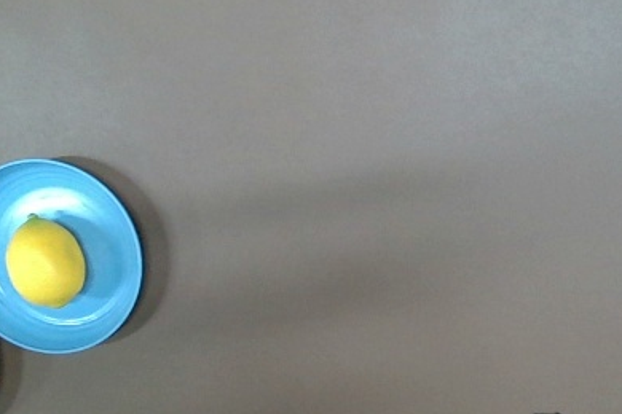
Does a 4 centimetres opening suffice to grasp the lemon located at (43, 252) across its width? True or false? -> false
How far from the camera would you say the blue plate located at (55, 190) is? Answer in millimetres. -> 606 millimetres
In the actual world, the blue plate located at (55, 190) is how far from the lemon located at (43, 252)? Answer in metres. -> 0.073 metres
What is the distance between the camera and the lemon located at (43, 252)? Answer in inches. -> 22.2 inches
